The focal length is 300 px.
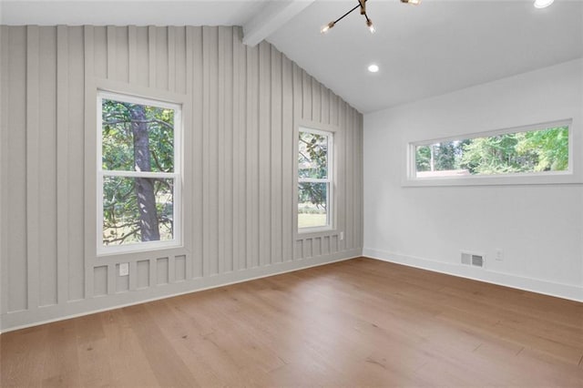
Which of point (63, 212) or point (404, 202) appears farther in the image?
point (404, 202)

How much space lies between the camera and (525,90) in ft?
11.4

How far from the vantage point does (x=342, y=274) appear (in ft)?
13.6

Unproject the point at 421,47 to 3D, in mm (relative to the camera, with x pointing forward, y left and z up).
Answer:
(3516, -1526, 1719)

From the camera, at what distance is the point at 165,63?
3.22 m

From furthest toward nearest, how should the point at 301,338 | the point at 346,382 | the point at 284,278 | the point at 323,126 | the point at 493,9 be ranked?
the point at 323,126
the point at 284,278
the point at 493,9
the point at 301,338
the point at 346,382

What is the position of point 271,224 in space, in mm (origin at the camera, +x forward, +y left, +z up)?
(4094, 268, -418)

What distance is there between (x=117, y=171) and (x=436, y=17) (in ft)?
11.9

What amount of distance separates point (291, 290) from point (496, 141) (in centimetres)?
318

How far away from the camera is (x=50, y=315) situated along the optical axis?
2.61 m

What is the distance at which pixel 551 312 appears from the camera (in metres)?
2.81

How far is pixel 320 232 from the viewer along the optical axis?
466cm

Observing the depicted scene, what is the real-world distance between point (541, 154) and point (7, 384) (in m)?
5.11

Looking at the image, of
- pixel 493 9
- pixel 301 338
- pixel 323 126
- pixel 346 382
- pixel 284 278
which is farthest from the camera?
pixel 323 126

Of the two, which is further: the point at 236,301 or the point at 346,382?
the point at 236,301

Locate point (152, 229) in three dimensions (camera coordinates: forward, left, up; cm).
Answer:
(326, 152, -39)

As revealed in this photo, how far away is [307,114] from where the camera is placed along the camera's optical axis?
4.53 metres

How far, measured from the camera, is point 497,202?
371 cm

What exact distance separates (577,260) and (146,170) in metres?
4.68

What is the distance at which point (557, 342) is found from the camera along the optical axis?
225cm

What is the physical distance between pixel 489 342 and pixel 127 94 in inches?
153

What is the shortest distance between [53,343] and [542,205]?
15.9ft

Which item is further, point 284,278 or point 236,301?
point 284,278
